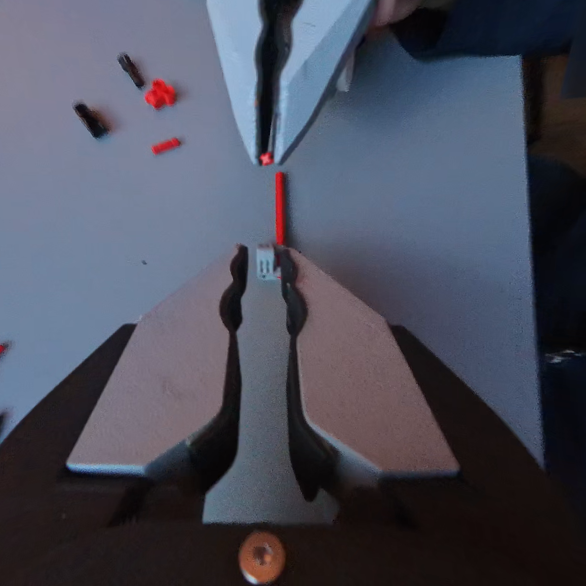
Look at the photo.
Can you measure the grey table at x=54, y=201 to the small grey connector at x=266, y=262 (centimetres)? Use a full sentence.
The Euclidean distance from the grey table at x=54, y=201 to the small grey connector at x=266, y=262 measures 12.1 cm.
Say how much deeper the red axle at x=279, y=208 sits than the short red pin at x=266, y=156. Report lengths in centimetres. Use a full sentence.
The camera's distance to the red axle at x=279, y=208 is greater than its distance to the short red pin at x=266, y=156 by 6.0 cm.
Distance of the spot at x=474, y=296 from camera < 15 cm? Reply YES or NO.
NO
Work out which of the spot at x=21, y=531 and the grey table at x=54, y=201 is closer to the camera. Use a full sentence.
In the depth comparison of the spot at x=21, y=531 and the grey table at x=54, y=201, the closer one is the spot at x=21, y=531.
How far back from the lens is the spot at x=53, y=149 (centimetres)? Use a full sentence.
The estimated depth of the spot at x=53, y=149 from the camera is 20.8 cm.
From the camera's viewpoint, is the spot at x=128, y=535 closer in than the small grey connector at x=266, y=262? Reply YES or NO.
YES
